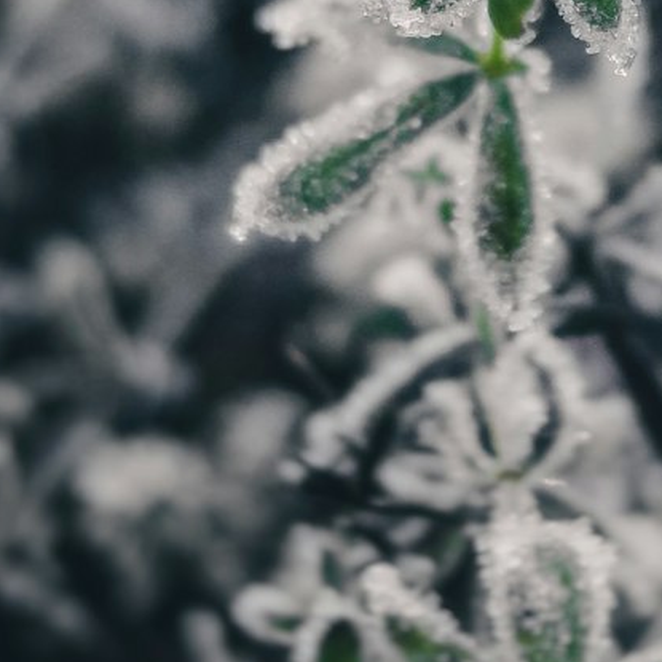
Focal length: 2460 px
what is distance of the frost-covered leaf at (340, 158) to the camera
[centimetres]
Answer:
The camera is 10.2 centimetres from the frost-covered leaf at (340, 158).
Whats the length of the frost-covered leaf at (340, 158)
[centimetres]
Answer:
1.2 centimetres or so.
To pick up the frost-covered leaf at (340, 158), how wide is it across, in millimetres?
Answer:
About 4 millimetres, judging by the image.
